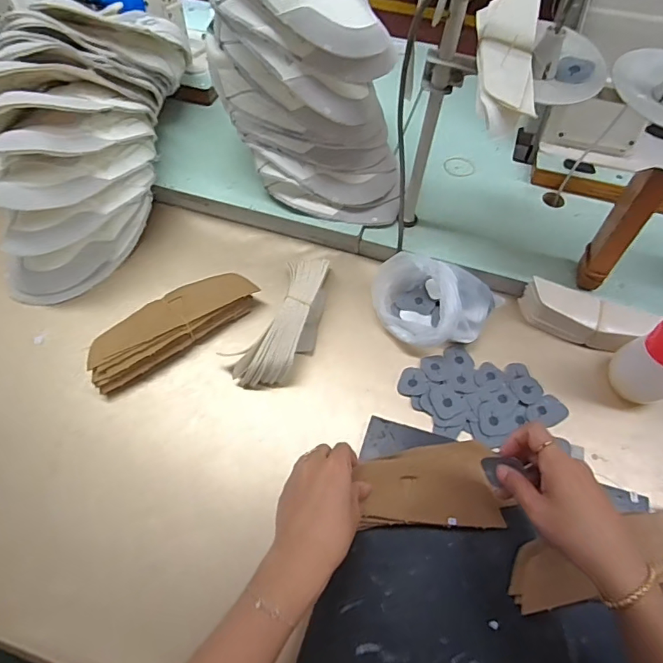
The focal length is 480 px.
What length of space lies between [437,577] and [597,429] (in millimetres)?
256

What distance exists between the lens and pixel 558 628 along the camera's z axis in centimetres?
42.9

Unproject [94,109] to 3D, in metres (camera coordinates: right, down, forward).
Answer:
(-0.286, -0.271, 0.590)

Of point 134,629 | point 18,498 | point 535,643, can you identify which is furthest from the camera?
point 18,498

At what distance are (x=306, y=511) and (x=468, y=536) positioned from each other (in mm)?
179

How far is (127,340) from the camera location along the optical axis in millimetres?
574

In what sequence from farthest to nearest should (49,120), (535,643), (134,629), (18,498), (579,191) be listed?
(579,191), (49,120), (18,498), (134,629), (535,643)

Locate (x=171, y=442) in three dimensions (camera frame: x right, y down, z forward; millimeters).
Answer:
(-176, 122, 552)

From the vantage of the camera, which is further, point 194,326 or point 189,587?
point 194,326

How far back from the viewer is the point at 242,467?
0.539 m

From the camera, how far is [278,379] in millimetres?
573

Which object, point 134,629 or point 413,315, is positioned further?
point 413,315

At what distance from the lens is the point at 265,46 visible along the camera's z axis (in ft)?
1.691

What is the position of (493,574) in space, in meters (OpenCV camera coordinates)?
(0.154, 0.228, 0.452)

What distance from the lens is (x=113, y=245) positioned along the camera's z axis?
0.647 meters

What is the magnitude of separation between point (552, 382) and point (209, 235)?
0.505 m

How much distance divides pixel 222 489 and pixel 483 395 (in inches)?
12.28

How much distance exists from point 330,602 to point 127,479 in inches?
9.85

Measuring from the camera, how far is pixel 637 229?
50.7 cm

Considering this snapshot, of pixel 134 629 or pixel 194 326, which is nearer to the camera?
pixel 134 629

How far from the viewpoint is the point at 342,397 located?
0.577 metres

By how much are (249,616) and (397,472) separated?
0.192 m

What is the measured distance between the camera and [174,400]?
576mm
